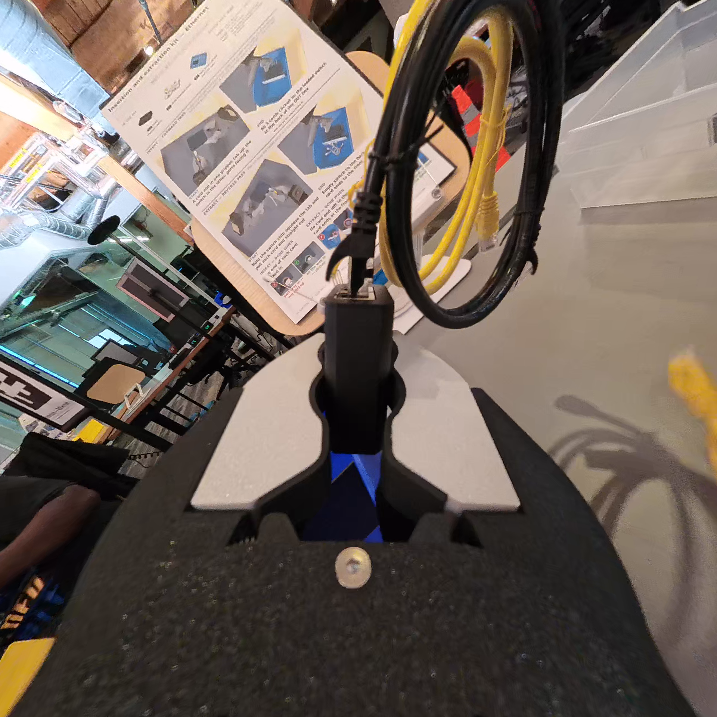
The estimated depth of the wooden board at pixel (x=442, y=155) from the camera is 38 centimeters.
When the black switch at pixel (x=357, y=349) and the grey table at pixel (x=582, y=349) are compared by distance to the camera, the closer is the black switch.
The distance of the wooden board at pixel (x=442, y=155) from the black switch at pixel (x=357, y=349) is about 40 centimeters.
The distance from the camera to the spot at (x=13, y=158) is 344 centimeters.
Seen from the camera, the spot at (x=83, y=393) lies at a depth of 219 centimeters.
From the viewpoint, the spot at (x=162, y=71) is farther than the spot at (x=542, y=458) by approximately 35 centimeters.
The distance from the camera to the spot at (x=139, y=416) comes out to 235 centimeters.
